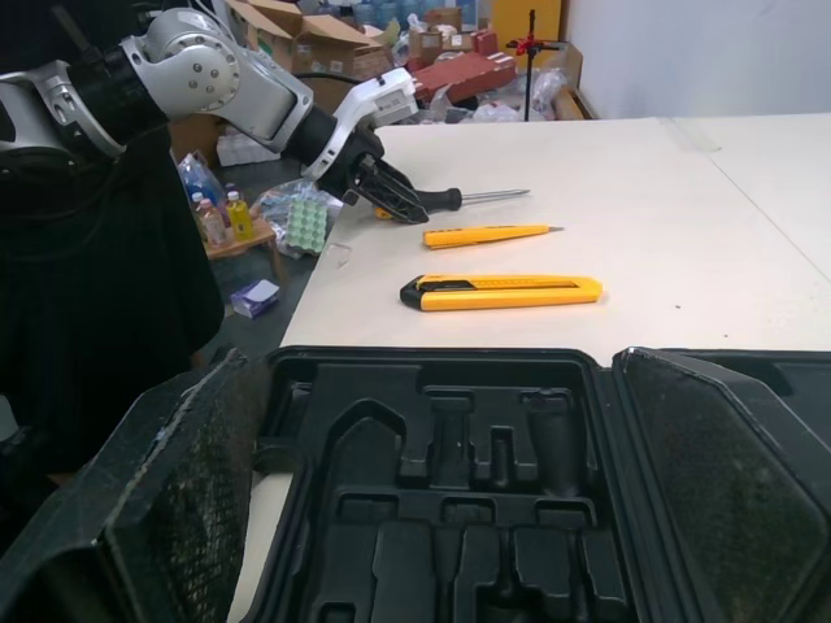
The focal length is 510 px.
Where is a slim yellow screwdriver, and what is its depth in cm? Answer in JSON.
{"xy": [439, 239], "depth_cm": 41.3}
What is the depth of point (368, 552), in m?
0.208
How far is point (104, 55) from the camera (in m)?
0.328
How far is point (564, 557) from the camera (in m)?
0.199
